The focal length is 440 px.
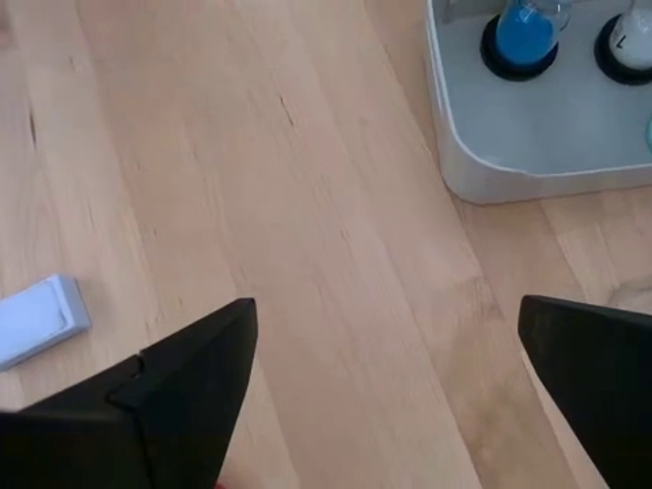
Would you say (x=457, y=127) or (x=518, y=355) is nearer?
(x=518, y=355)

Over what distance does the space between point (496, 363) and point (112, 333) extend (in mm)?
227

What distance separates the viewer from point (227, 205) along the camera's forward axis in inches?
11.04

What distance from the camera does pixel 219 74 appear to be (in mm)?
299

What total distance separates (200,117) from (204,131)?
10mm

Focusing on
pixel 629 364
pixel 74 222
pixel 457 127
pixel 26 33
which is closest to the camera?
pixel 629 364

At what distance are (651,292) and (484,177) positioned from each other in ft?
0.424

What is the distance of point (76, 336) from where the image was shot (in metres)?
0.277

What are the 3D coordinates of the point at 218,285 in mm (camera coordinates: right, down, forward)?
(-65, 25, 272)

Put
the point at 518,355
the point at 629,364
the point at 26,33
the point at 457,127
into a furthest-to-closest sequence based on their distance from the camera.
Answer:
the point at 26,33 > the point at 457,127 > the point at 518,355 > the point at 629,364

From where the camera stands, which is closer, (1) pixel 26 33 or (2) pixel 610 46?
(2) pixel 610 46

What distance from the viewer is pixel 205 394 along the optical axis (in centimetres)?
8.0

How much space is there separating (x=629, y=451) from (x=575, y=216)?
210mm

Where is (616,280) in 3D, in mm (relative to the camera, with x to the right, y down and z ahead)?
(165, 20, 241)

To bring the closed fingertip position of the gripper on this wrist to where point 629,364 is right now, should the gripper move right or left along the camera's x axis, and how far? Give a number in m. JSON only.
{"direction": "right", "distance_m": 0.033}

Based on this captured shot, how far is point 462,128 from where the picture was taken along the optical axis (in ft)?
0.877

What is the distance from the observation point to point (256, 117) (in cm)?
28.9

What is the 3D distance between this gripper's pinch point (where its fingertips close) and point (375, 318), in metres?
0.150

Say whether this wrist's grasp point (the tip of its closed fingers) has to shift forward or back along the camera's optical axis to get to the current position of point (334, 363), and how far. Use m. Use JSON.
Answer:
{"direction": "forward", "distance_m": 0.146}

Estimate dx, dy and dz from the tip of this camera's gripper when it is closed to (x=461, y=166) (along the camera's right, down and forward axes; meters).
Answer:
(0.048, -0.056, 0.101)

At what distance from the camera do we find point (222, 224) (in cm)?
27.9

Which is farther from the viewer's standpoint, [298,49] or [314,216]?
[298,49]

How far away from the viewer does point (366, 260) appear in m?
0.263

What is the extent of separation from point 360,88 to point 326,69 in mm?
26

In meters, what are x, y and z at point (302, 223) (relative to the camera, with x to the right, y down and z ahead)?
(-0.014, -0.013, 0.272)

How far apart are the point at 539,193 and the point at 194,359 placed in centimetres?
21.7

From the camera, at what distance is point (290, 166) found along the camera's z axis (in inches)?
11.02
